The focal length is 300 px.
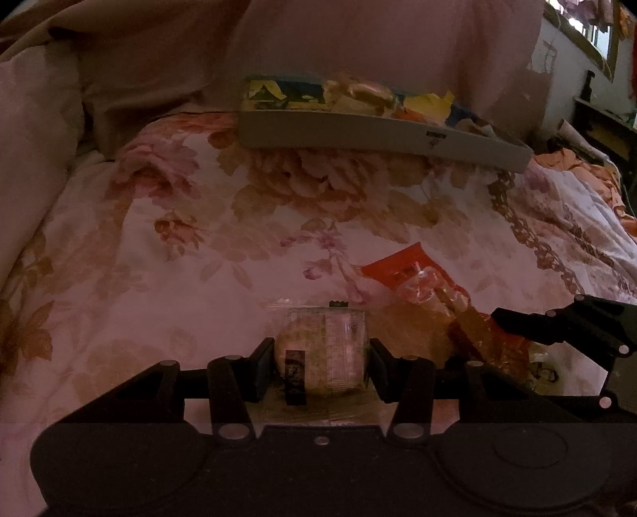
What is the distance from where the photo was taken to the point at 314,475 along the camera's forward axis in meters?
0.05

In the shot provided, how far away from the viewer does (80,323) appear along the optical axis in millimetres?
148

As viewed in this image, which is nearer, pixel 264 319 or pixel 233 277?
pixel 264 319

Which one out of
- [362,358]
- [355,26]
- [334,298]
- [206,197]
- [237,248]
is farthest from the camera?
[355,26]

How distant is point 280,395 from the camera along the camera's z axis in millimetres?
134

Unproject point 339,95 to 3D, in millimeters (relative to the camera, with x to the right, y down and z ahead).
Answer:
(15, -155, 226)

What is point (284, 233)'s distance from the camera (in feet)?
0.79

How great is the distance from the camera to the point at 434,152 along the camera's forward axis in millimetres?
255

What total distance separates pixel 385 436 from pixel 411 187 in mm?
288

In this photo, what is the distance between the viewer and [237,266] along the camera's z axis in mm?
209

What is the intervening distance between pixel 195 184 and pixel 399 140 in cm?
18.7

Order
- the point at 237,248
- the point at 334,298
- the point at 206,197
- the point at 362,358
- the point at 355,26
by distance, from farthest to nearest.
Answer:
the point at 355,26, the point at 206,197, the point at 237,248, the point at 334,298, the point at 362,358

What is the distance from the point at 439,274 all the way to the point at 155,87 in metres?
0.40

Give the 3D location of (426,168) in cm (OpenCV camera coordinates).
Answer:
(11.4, -11.6, 29.7)

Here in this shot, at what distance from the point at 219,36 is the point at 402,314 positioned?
1.393 feet

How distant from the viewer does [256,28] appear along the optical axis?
360mm

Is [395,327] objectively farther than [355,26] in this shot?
No

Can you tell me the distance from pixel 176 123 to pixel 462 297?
1.017 ft

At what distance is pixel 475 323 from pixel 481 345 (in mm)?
17

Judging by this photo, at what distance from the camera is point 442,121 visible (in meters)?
0.41

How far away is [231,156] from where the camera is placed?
0.25 metres

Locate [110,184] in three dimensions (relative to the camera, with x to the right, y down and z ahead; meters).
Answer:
(-0.213, -0.090, 0.235)

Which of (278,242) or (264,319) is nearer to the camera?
(264,319)
